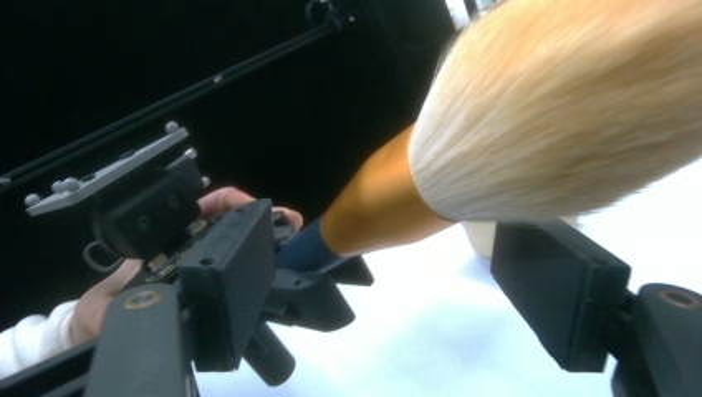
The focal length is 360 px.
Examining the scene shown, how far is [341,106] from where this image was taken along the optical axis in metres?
1.16

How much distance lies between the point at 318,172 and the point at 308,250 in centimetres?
100.1

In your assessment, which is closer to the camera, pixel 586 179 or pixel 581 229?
pixel 586 179

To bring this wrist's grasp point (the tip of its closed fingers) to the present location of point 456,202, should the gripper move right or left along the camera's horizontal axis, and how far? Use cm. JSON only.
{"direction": "right", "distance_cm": 1.9}

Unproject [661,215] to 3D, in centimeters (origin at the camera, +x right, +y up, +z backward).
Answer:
(26.0, -1.5, -29.9)

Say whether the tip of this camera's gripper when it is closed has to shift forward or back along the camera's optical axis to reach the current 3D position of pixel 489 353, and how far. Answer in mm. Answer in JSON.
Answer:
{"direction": "forward", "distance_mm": 149}

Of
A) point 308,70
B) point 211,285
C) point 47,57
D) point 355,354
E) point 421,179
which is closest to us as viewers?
point 211,285

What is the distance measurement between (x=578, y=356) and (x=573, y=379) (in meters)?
0.19

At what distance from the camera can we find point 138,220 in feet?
0.57

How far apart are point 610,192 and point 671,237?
0.28 m

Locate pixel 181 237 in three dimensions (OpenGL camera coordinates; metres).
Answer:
(-0.090, -0.021, -0.191)

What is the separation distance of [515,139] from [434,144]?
0.02 meters

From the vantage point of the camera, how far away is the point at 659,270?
0.26 meters

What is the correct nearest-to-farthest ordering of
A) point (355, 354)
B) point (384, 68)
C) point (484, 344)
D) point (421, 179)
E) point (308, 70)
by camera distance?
1. point (421, 179)
2. point (484, 344)
3. point (355, 354)
4. point (308, 70)
5. point (384, 68)

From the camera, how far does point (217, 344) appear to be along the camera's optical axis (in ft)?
0.23

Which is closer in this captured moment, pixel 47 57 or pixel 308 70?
pixel 47 57

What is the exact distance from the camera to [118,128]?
0.90 metres

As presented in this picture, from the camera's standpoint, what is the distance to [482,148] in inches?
3.31

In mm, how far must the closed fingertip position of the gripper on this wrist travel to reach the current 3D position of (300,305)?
44

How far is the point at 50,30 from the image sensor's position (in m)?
0.83

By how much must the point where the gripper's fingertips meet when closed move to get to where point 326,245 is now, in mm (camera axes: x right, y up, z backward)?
(-18, -12, -27)

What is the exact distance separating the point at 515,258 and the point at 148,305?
0.08m

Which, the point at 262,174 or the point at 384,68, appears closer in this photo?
the point at 262,174

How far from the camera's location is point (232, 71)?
998mm

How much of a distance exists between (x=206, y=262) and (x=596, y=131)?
82 millimetres

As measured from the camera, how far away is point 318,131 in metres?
1.13

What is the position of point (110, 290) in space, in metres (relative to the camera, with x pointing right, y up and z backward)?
(-0.129, -0.049, -0.191)
